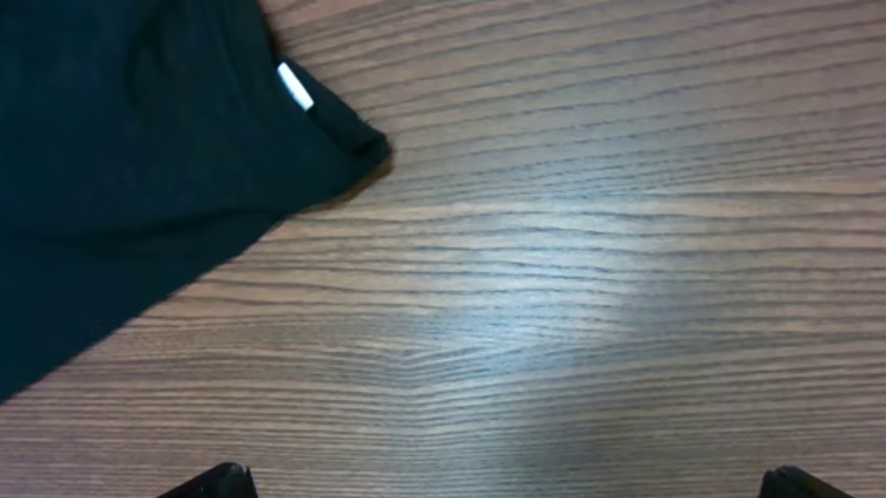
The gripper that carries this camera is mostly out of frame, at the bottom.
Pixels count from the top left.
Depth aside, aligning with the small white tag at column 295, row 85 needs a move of 11.0 cm left and 5.5 cm up.
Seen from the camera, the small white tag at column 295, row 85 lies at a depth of 27.7 cm.
